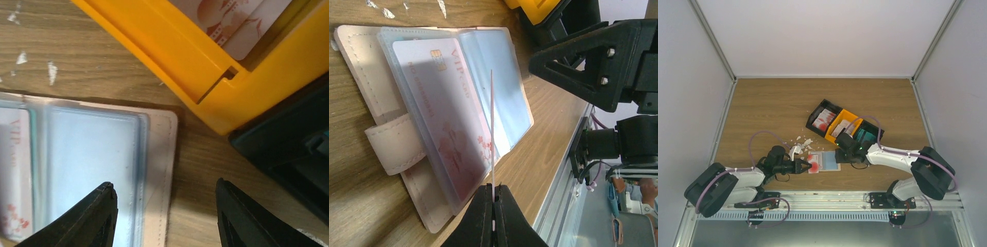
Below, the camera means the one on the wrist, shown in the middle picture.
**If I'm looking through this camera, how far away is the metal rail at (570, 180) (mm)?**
345 mm.

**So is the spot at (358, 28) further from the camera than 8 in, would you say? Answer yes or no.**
No.

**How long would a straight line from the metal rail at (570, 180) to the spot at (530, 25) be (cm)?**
25.5 cm.

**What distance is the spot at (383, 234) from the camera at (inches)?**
3.4 in.

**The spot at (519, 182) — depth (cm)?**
19.4 cm.

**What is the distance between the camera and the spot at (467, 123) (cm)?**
12.5 cm.

